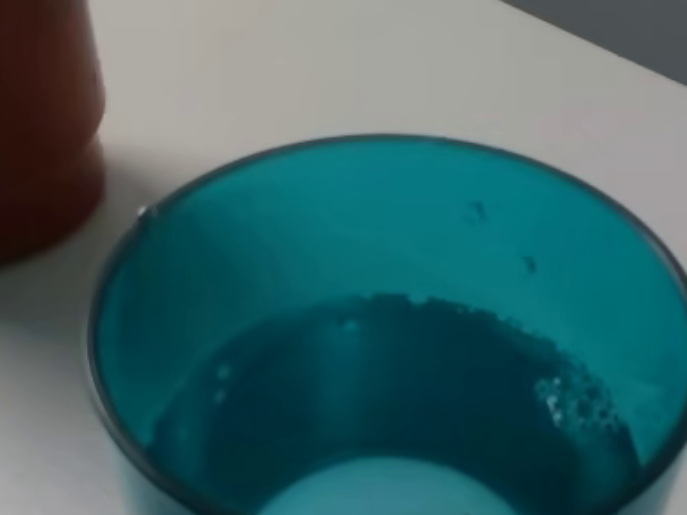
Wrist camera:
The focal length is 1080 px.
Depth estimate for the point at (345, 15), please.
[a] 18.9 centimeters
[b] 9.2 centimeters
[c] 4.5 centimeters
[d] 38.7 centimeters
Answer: [d] 38.7 centimeters
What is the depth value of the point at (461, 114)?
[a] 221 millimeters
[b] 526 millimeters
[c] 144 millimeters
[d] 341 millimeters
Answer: [d] 341 millimeters
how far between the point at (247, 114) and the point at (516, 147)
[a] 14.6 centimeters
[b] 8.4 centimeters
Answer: [b] 8.4 centimeters
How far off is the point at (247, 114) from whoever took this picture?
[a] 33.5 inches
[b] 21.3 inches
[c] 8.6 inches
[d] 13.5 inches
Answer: [d] 13.5 inches
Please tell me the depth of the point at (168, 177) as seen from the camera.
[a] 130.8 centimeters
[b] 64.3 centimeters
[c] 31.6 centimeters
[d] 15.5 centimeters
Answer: [c] 31.6 centimeters
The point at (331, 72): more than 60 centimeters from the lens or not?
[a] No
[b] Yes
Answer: [a] No
